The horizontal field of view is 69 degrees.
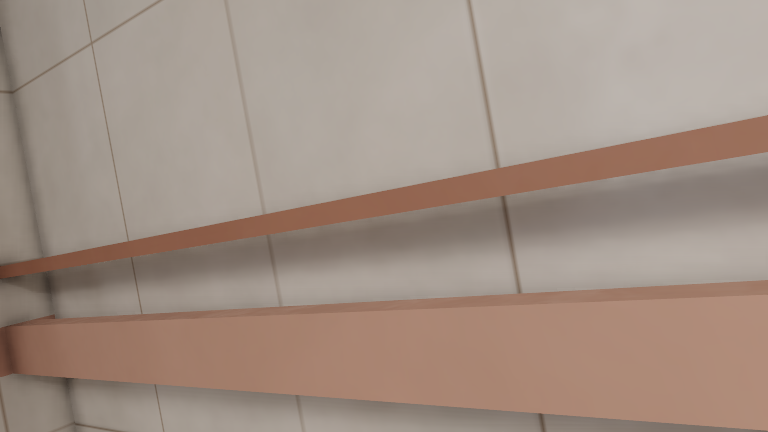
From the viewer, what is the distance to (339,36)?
0.567 meters

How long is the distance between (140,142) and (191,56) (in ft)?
0.536

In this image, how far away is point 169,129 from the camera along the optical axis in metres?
0.745

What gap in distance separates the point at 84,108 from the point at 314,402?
580 mm

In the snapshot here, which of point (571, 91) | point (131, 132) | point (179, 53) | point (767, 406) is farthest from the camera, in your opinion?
point (131, 132)

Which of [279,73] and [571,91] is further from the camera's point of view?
[279,73]

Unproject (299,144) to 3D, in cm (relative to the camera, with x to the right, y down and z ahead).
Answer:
(-9.3, -7.9, 61.5)

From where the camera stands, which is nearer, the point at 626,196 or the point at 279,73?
the point at 626,196

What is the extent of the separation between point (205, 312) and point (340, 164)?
0.820ft

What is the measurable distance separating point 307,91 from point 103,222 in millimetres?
466

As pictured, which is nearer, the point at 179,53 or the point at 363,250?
the point at 363,250

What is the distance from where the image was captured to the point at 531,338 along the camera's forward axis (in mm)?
401

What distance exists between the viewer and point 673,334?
0.348 metres

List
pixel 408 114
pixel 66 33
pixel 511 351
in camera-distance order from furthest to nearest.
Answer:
1. pixel 66 33
2. pixel 408 114
3. pixel 511 351

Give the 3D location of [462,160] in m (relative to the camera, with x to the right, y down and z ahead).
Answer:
(0.071, -0.050, 0.505)

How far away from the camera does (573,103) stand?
1.455 ft

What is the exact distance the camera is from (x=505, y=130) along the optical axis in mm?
478

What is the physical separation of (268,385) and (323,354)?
90 mm

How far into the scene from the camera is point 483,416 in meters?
0.523

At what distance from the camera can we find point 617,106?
0.425 m

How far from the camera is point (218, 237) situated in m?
0.588

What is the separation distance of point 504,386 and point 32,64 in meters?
0.939

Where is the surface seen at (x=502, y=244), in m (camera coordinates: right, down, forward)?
(0.104, 0.025, 0.492)
